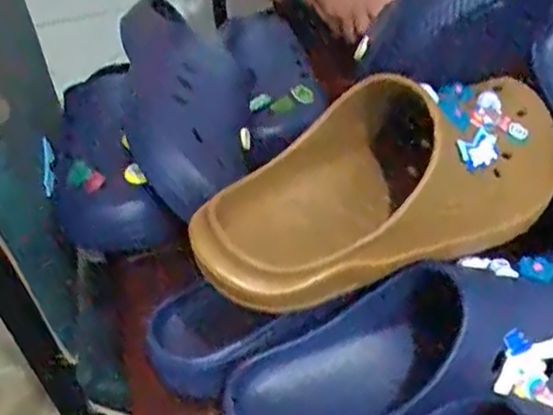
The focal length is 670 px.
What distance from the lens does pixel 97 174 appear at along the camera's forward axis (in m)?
0.637

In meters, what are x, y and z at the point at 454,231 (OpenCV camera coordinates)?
(0.113, 0.016, 0.430)

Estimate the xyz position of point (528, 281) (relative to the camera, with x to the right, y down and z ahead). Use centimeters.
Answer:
(17.0, 5.0, 46.0)

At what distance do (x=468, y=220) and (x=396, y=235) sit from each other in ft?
0.197

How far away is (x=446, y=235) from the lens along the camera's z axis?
427 mm

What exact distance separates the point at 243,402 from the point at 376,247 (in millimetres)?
152

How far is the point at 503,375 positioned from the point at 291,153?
0.188 metres

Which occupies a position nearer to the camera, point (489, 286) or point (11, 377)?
point (489, 286)

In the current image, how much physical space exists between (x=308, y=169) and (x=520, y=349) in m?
0.174

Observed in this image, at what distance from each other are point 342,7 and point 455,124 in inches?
17.65

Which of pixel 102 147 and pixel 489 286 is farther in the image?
pixel 102 147

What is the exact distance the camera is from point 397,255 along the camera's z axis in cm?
41.2

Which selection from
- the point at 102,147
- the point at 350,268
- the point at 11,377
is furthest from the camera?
the point at 11,377

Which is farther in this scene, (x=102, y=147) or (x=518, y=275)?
(x=102, y=147)

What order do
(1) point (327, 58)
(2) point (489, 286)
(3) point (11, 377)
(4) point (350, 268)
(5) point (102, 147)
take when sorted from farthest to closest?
1. (3) point (11, 377)
2. (1) point (327, 58)
3. (5) point (102, 147)
4. (2) point (489, 286)
5. (4) point (350, 268)

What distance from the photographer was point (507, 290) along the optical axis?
1.477 feet

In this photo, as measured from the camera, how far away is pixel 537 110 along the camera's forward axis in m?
0.508

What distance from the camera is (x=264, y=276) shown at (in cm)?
39.7

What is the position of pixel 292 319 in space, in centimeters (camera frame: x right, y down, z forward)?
(1.1, 7.7, 45.9)

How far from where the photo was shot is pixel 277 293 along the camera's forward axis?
382 millimetres

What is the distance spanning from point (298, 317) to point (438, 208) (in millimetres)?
122

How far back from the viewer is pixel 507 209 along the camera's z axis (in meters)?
0.451

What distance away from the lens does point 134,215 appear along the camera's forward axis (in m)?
0.650
